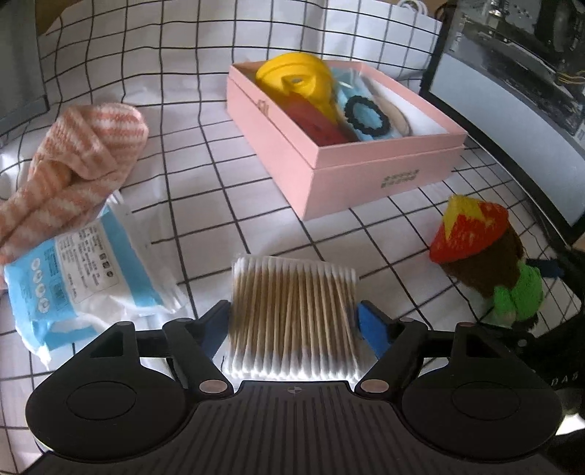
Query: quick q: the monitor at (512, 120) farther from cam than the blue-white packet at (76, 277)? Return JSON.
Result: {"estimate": true}
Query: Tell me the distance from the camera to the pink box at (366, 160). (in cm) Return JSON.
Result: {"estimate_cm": 18.6}
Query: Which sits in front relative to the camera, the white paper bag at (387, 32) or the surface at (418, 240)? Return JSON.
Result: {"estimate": "surface at (418, 240)"}
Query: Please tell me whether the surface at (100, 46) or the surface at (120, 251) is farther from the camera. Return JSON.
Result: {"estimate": "surface at (100, 46)"}
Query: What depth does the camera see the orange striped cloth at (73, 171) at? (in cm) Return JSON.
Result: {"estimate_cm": 19.1}
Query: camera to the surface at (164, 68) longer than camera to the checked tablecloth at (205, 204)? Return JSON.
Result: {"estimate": true}
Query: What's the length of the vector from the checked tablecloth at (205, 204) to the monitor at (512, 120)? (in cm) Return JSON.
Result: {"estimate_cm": 40.2}
